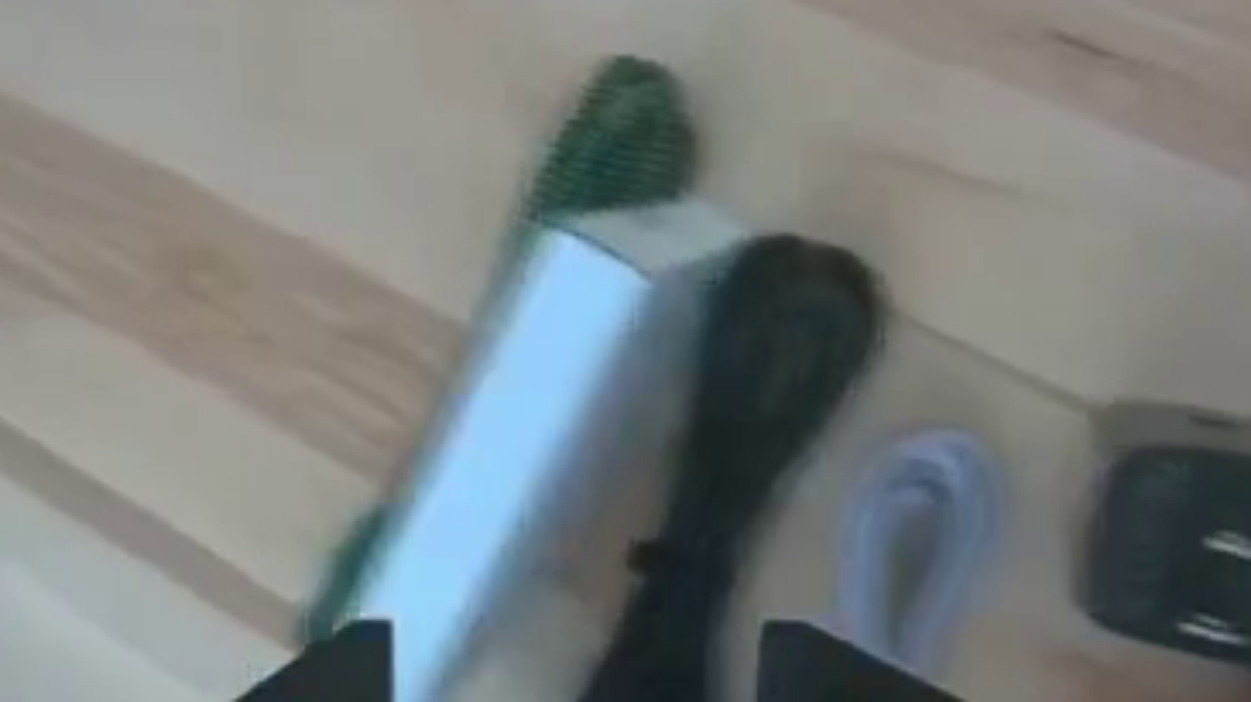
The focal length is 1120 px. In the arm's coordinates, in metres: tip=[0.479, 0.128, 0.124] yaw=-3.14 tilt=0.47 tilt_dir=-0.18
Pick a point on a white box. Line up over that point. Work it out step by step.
White box: at (519, 446)
Going straight down, the gripper lands at: (812, 414)
Error right in the image ≈ -0.030 m
Error up in the image ≈ 0.006 m (measured parallel to the ground, though from here the point appears below the landing spot)
Image right, in the arm's axes = (cos(yaw), sin(yaw)) = (cos(-3.14), sin(-3.14)) = (-1.000, -0.002)
Image up, in the arm's axes = (-sin(yaw), cos(yaw)) = (0.002, -1.000)
Move = error right × image right + error up × image up = -0.030 × (-1.000, -0.002) + 0.006 × (0.002, -1.000) = (0.030, -0.006) m
Goal = tip + move = (0.479, 0.128) + (0.030, -0.006) = (0.509, 0.122) m
Distance to move = √(0.030² + (-0.006)²) = 0.031 m
Already lined up (within 0.02 m)? 0.031 ≥ 0.02, so no
